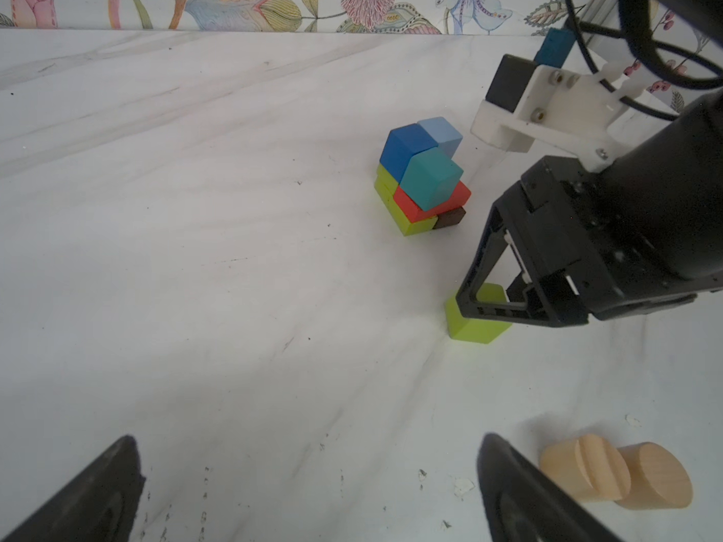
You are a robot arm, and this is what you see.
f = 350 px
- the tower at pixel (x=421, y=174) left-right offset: right 9 cm
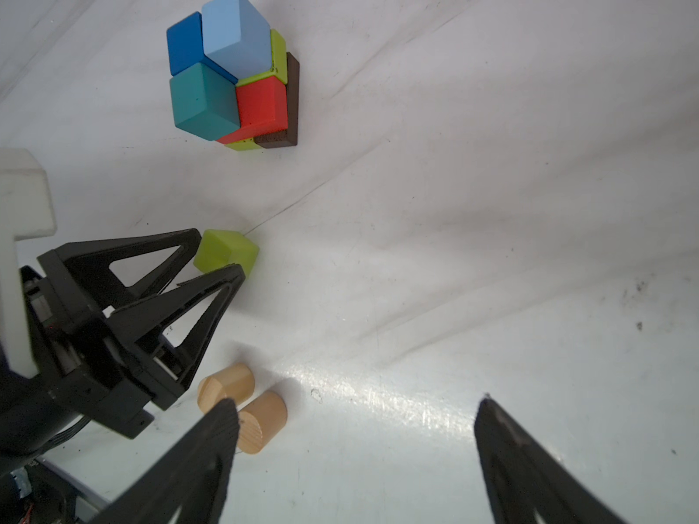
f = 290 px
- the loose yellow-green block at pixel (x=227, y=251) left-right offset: left 9 cm
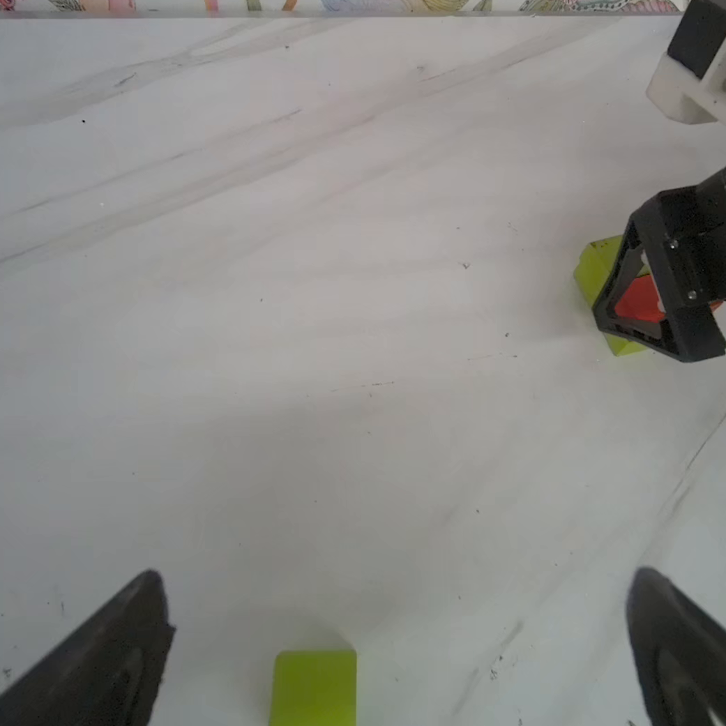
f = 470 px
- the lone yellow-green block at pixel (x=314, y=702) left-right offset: left 3 cm
